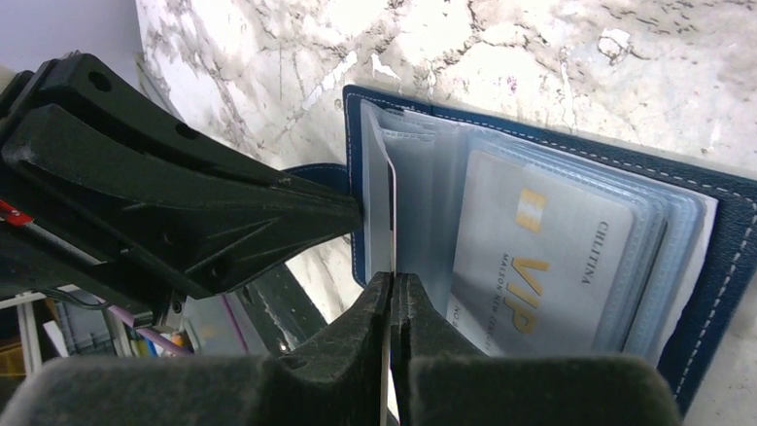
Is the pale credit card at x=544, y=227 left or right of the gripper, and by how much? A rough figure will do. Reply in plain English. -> The side-to-side move that centers the gripper on the pale credit card at x=544, y=227 is 0.04 meters right.
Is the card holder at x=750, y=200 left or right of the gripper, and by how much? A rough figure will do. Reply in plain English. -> The side-to-side move that centers the gripper on the card holder at x=750, y=200 is 0.08 meters right.
